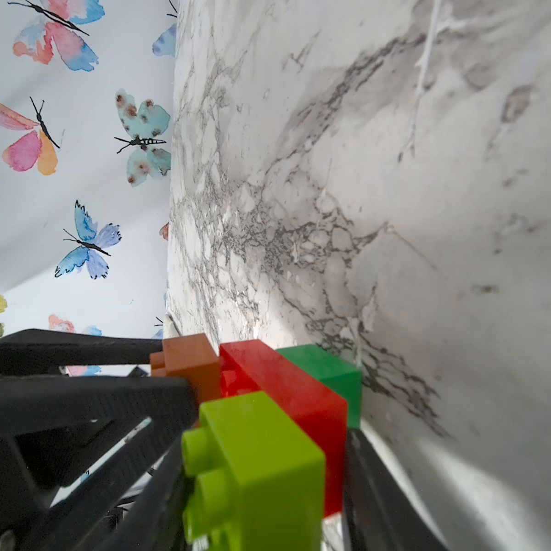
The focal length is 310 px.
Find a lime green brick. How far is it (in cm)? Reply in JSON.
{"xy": [256, 463], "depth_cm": 6.2}
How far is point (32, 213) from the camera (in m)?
0.58
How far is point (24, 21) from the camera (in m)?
0.49
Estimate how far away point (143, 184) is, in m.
0.62
